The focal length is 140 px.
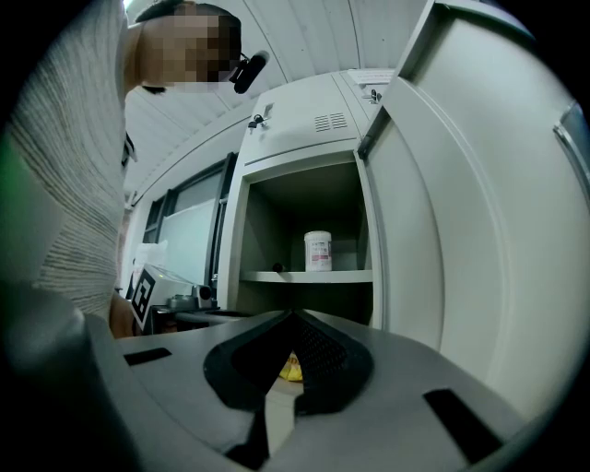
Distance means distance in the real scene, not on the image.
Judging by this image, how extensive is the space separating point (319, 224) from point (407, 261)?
1.554 feet

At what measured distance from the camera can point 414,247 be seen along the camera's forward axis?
0.12 metres

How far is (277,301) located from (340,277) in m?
0.29

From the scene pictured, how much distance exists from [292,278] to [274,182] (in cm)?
24.9

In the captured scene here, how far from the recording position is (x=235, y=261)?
25.7cm

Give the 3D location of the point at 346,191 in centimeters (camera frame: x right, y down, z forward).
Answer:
(14.6, -14.0, 37.8)

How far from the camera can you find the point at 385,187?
16.3 centimetres

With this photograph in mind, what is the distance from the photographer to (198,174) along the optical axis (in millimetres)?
1514

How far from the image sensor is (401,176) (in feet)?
0.43

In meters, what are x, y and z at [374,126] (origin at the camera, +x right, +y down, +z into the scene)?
(0.110, -0.157, 0.147)

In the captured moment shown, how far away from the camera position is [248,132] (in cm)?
33.0

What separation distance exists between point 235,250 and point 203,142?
1.81 metres

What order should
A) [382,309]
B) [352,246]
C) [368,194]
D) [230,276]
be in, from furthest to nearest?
1. [352,246]
2. [230,276]
3. [368,194]
4. [382,309]

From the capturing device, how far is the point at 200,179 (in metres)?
1.54

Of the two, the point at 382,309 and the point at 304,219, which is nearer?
the point at 382,309

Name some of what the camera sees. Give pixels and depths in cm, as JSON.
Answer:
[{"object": "open locker", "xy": [304, 205], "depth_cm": 47.3}]

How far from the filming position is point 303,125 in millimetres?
263

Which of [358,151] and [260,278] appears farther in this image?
[260,278]
